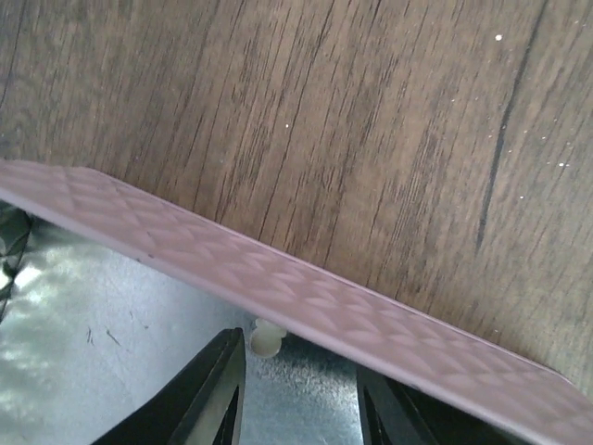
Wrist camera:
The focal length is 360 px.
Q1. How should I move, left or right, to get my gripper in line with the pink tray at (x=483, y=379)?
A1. Right.

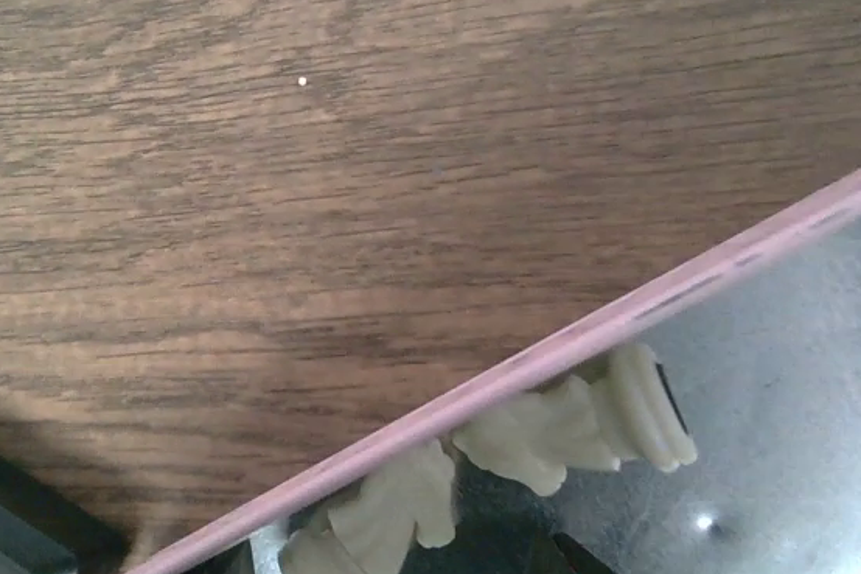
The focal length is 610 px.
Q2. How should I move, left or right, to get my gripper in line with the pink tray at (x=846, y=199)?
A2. Right.

